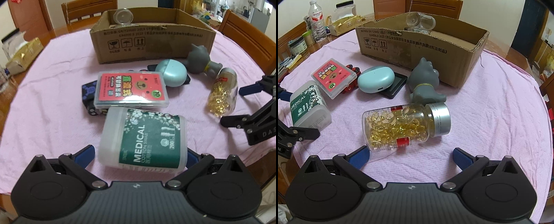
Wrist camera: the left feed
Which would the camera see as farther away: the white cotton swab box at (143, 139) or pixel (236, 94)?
Pixel (236, 94) is the more distant one.
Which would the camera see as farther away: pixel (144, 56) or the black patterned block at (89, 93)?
Pixel (144, 56) is the more distant one.
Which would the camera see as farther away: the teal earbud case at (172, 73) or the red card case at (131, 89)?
The teal earbud case is the more distant one.
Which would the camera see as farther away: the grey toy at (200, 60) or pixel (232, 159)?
The grey toy at (200, 60) is the more distant one.
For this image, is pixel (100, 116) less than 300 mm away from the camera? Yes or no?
yes
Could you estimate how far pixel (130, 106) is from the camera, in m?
Pixel (130, 106) sits about 0.146 m away.
